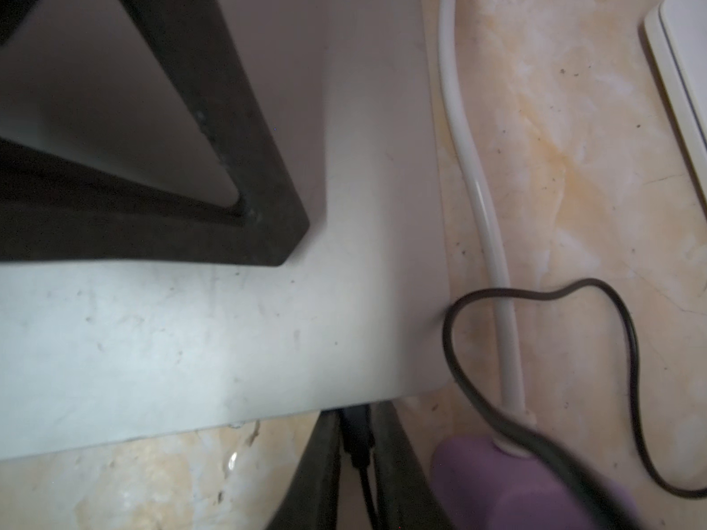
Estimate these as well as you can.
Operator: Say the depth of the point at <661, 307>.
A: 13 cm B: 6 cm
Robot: A
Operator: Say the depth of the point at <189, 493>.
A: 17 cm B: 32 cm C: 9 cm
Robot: C
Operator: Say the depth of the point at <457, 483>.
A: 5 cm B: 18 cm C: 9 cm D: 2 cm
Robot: C
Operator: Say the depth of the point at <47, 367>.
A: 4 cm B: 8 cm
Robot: B
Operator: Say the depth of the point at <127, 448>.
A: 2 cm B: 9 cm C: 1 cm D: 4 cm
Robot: B
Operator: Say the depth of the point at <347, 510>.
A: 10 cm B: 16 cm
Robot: A
